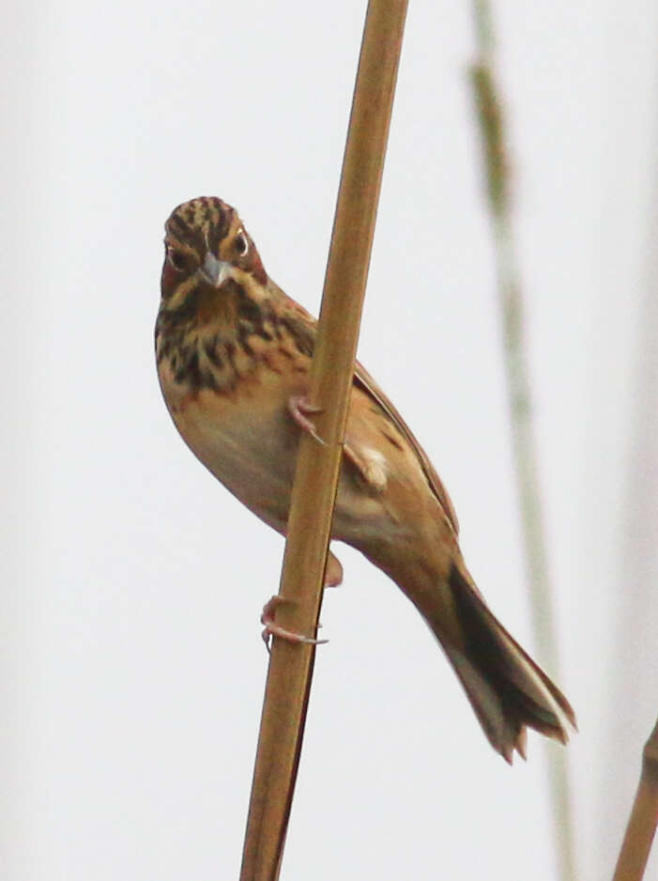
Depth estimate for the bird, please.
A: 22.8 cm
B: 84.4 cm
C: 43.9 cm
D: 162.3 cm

C

